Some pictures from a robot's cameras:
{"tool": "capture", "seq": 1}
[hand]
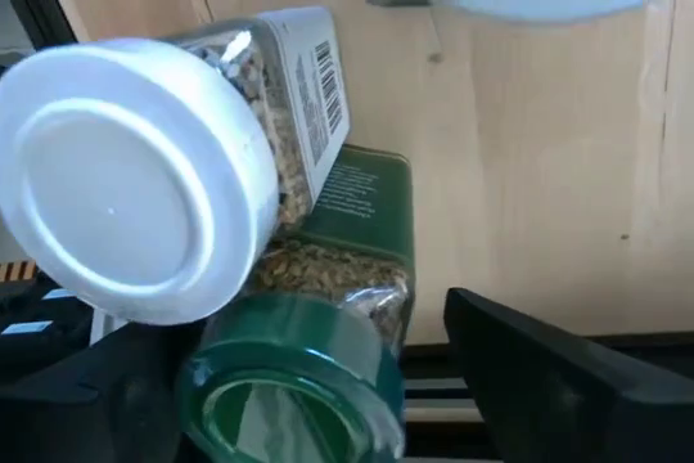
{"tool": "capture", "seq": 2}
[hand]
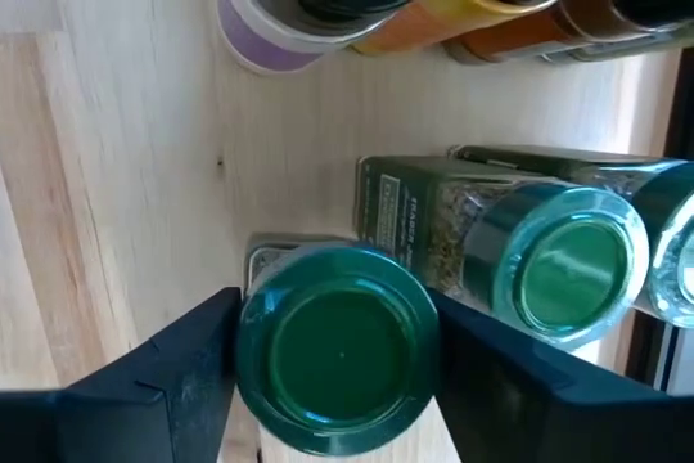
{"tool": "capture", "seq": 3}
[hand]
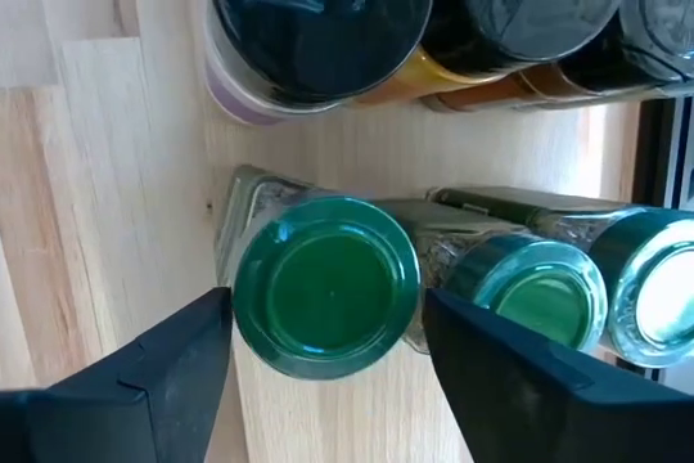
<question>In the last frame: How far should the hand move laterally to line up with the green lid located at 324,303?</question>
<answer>0.3 centimeters left.</answer>
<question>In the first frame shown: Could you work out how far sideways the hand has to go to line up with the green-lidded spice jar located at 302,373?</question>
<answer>0.8 centimeters left.</answer>
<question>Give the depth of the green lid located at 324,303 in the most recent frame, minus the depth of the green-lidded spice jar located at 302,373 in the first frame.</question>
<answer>2.7 centimeters.</answer>
